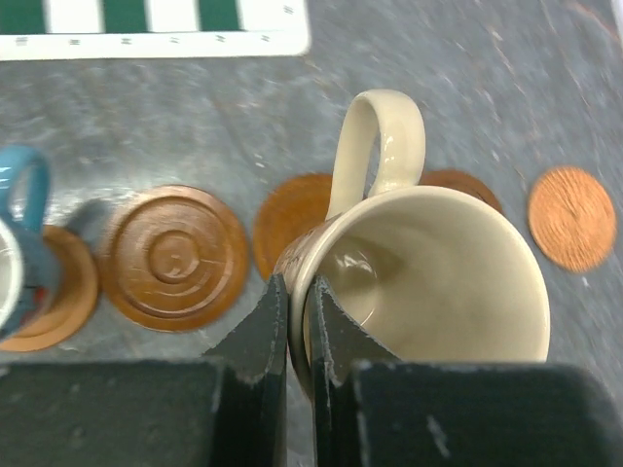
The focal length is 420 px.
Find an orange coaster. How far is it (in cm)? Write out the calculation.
Position in the image: (71, 310)
Endpoints: (36, 350), (80, 241)
Apparent size = √((80 - 36)² + (350 - 241)²) = 118 px
Real size ≈ 8.0 cm
Depth = focal length · real size / apparent size = 420 · 8.0 / 118 = 28.5 cm
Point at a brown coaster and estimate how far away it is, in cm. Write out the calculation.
Position in the image: (174, 243)
Endpoints: (104, 235), (243, 282)
Apparent size = √((243 - 104)² + (282 - 235)²) = 147 px
Real size ≈ 10.7 cm
Depth = focal length · real size / apparent size = 420 · 10.7 / 147 = 30.6 cm
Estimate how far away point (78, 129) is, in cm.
31.7
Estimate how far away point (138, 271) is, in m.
0.307
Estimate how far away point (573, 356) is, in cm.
38.8
